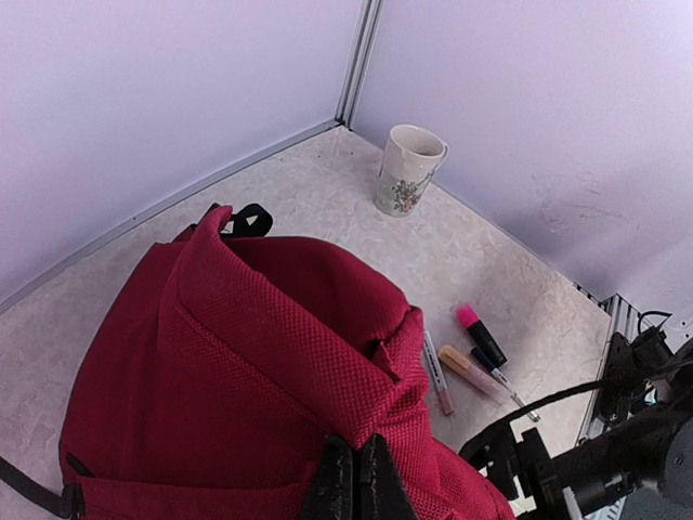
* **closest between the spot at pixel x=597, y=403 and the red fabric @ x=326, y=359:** the red fabric @ x=326, y=359
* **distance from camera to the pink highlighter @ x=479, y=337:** 516 mm
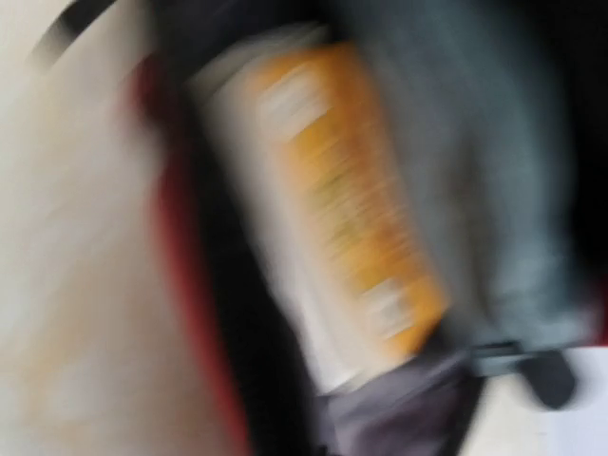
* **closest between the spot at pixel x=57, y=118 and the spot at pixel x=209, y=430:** the spot at pixel x=57, y=118
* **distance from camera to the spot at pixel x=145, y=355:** 212 mm
